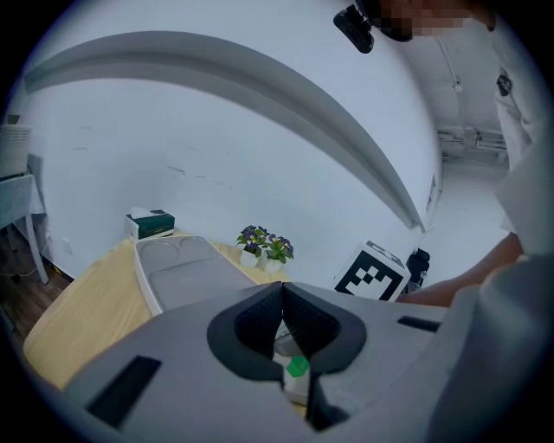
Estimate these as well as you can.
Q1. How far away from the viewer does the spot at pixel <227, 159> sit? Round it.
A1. 48 centimeters

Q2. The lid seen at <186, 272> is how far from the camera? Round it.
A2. 22 centimeters

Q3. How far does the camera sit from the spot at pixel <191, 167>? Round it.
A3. 44 centimeters

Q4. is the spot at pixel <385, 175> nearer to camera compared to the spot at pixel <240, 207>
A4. no

